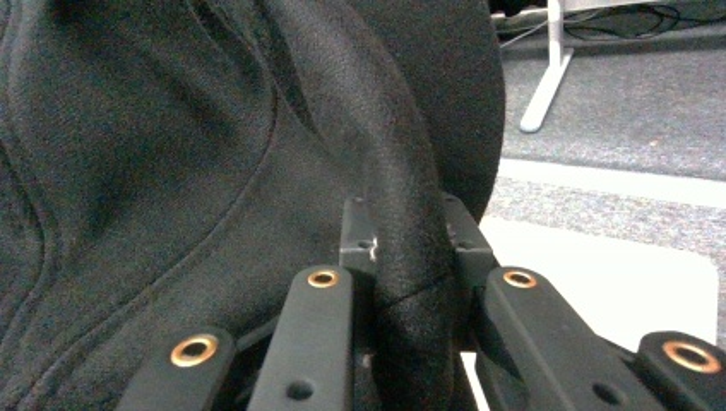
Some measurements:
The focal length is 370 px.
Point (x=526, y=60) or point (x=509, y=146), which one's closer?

Point (x=509, y=146) is closer to the camera.

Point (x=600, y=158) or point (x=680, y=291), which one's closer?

Point (x=680, y=291) is closer to the camera.

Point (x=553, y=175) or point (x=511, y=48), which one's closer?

Point (x=553, y=175) is closer to the camera.

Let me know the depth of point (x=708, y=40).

1.37m.

